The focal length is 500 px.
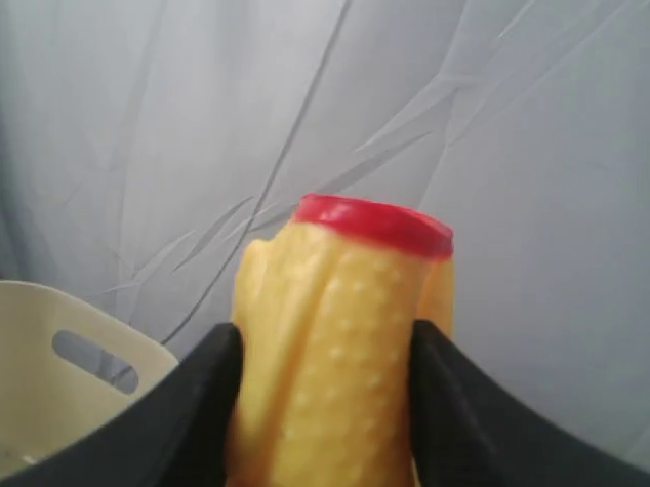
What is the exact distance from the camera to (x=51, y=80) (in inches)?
20.01

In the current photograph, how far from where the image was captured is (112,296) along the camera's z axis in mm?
558

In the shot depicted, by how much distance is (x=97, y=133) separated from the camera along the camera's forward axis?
0.508m

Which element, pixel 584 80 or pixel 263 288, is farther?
pixel 584 80

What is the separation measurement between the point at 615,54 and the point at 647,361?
0.243 meters

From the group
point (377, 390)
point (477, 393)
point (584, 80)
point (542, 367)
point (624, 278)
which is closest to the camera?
point (477, 393)

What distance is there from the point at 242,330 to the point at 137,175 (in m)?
0.438

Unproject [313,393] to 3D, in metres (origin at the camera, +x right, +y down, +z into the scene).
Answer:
(-0.002, 0.030, 0.103)

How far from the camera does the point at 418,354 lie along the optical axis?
10.2 cm

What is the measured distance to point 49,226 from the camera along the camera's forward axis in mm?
567

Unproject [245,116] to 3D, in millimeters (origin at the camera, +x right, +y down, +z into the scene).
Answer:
(-72, -115, 452)

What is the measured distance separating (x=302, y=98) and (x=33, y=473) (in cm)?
39.9

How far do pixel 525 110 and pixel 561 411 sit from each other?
0.857 ft

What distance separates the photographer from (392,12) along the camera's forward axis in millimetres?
391

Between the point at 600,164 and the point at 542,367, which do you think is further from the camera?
the point at 542,367

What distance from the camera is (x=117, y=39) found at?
470 millimetres

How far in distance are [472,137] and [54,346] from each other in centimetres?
36.1

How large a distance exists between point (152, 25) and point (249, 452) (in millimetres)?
449

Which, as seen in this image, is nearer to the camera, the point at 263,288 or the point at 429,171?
the point at 263,288

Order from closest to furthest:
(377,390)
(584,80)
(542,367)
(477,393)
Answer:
(477,393)
(377,390)
(584,80)
(542,367)

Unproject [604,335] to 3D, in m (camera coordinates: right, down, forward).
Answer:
(0.228, 0.075, 0.421)

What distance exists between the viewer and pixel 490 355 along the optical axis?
453 millimetres

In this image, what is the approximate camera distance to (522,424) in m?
0.075
